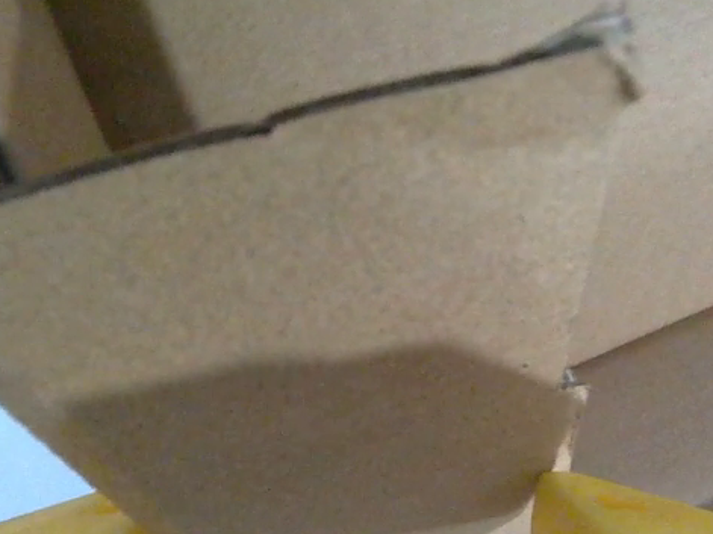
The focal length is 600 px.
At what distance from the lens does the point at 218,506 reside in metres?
0.068

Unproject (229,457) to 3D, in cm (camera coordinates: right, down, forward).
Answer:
(-1.4, 2.0, 6.3)

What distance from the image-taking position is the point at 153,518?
6.7cm

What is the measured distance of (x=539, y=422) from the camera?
0.254 feet

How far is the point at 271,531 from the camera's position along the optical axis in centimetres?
7.6

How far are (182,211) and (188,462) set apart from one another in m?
0.031

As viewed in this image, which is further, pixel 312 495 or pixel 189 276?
pixel 312 495

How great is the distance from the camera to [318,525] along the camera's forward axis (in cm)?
7.8

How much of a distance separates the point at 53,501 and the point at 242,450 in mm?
157

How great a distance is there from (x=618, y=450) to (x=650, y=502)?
11.2cm

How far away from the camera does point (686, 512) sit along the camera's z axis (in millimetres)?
75

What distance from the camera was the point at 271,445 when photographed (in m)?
0.064

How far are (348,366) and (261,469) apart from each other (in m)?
0.018

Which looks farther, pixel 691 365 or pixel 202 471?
pixel 691 365

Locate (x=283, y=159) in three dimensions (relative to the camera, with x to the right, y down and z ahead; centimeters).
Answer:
(-0.5, -0.8, 4.3)

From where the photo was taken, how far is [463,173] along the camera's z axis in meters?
0.048

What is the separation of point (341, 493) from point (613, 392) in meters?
0.142

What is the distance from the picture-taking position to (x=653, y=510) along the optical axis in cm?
7.5

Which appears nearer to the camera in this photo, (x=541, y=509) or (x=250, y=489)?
(x=250, y=489)

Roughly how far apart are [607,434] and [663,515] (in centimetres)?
11.6

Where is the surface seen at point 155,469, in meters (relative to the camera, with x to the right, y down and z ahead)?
(-0.021, 0.021, 0.061)

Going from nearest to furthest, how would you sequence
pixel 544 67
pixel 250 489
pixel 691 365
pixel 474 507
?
1. pixel 544 67
2. pixel 250 489
3. pixel 474 507
4. pixel 691 365

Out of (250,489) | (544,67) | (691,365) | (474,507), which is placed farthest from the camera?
(691,365)
